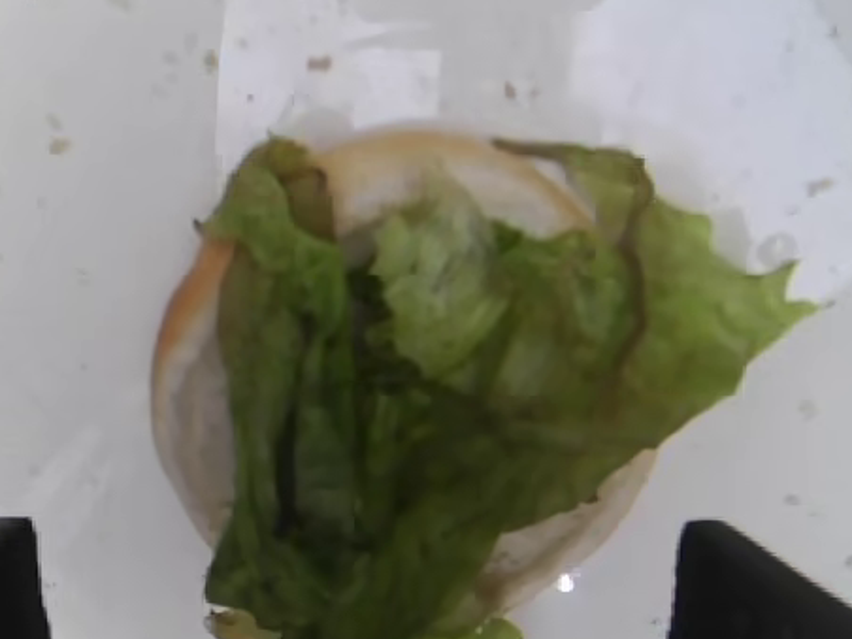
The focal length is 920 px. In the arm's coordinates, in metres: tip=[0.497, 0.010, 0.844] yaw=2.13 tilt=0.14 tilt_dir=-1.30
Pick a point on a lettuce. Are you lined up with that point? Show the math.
Lettuce: pixel (447, 460)
Going straight down, the gripper lands at: (379, 496)
Offset right in the image ≈ 0.010 m
Offset up in the image ≈ 0.006 m
Image right, in the arm's axes = (cos(yaw), sin(yaw)) = (cos(2.13), sin(2.13)) = (-0.531, 0.848)
Image up, in the arm's axes = (-sin(yaw), cos(yaw)) = (-0.848, -0.531)
Move = offset right * image right + offset up * image up = 0.010 * (-0.531, 0.848) + 0.006 * (-0.848, -0.531) = (-0.010, 0.005) m
Goal = tip + move = (0.497, 0.010) + (-0.010, 0.005) = (0.487, 0.015) m
Distance to move = sqrt((-0.010)^2 + 0.005^2) = 0.011 m
Lined up (within 0.02 m)? 0.011 < 0.02, so yes
